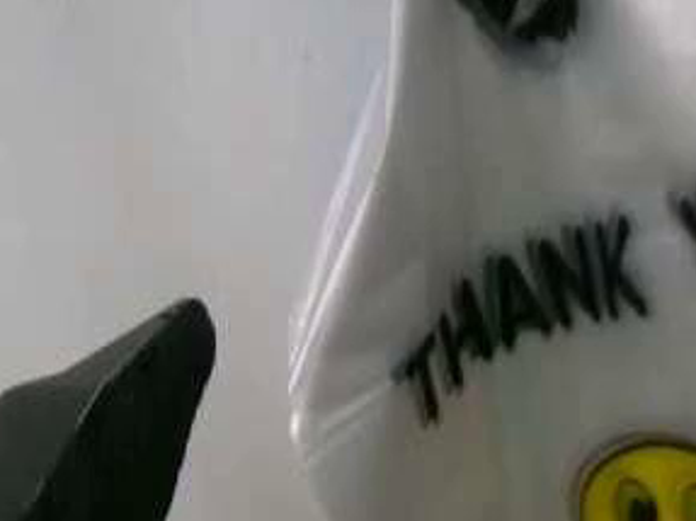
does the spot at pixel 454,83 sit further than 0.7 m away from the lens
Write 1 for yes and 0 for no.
0
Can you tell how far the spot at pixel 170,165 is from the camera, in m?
0.459 m
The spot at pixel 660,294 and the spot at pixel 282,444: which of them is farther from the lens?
the spot at pixel 282,444
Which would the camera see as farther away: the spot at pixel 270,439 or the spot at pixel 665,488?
the spot at pixel 270,439
